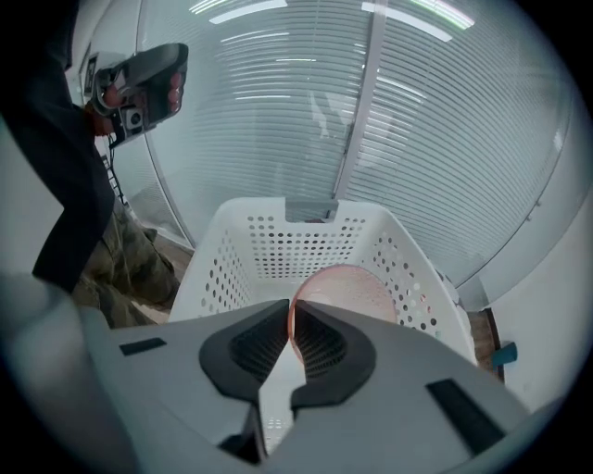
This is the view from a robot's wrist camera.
1. What is the depth value of the white perforated basket at (279, 245), in cm?
Roughly 25.1 cm.
2. For this image, determine the depth of the spot at (321, 151). Measure in cm.
Roughly 44.9 cm.
3. Judging by depth only, is the spot at (349, 199) nearer to the viewer than the spot at (238, 260)? (yes/no)
No.
4. please estimate depth for the spot at (284, 280)
Measure in cm.
Roughly 33.3 cm.
5. Give me the range from the camera to the spot at (226, 150). Measure in cm.
Roughly 52.0 cm.
6. Work out how far the spot at (350, 216) is from the camera's viewpoint. Measure in cm.
Roughly 21.9 cm.
